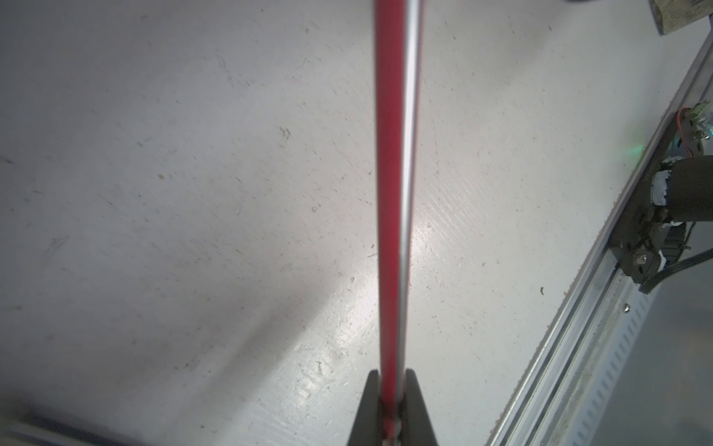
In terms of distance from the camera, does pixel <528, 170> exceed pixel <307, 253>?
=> yep
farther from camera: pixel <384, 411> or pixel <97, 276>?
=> pixel <97, 276>
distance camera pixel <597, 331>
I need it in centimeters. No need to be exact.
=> 25cm
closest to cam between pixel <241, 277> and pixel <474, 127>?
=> pixel <241, 277>
